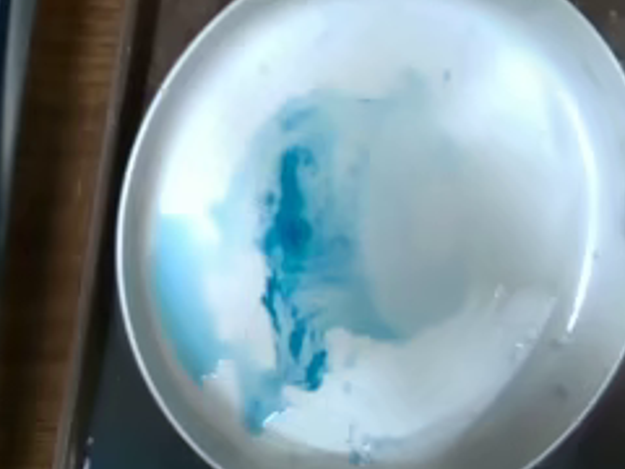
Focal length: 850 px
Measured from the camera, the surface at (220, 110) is 26.1 cm away.
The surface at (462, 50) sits 28.9 cm from the camera.
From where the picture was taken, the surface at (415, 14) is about 27.9 cm away.
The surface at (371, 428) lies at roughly 29.9 cm from the camera.
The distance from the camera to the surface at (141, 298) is 25.9 cm.
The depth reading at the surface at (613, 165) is 30.6 cm.
